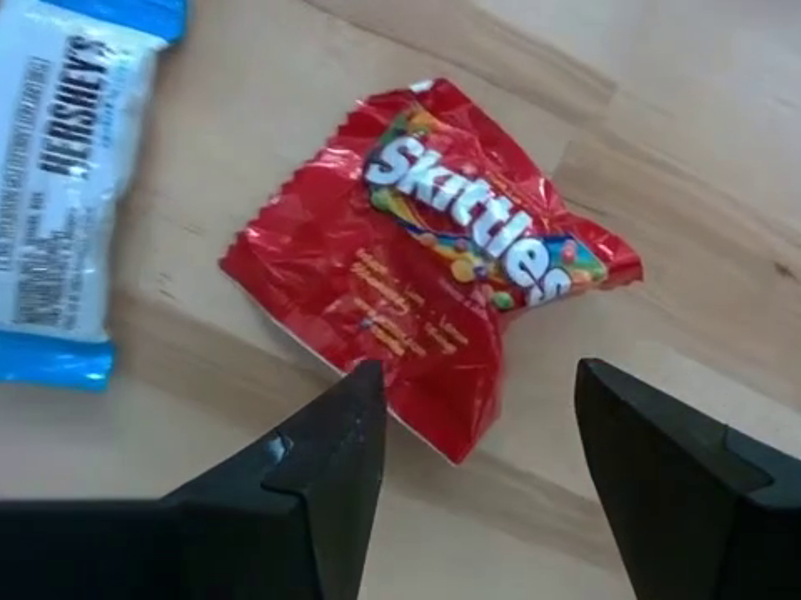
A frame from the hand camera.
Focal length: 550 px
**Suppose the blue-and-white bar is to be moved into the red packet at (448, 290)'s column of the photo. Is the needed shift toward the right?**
Yes.

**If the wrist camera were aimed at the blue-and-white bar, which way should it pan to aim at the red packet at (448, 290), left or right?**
Right.

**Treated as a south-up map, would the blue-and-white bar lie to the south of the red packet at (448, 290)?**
Yes.

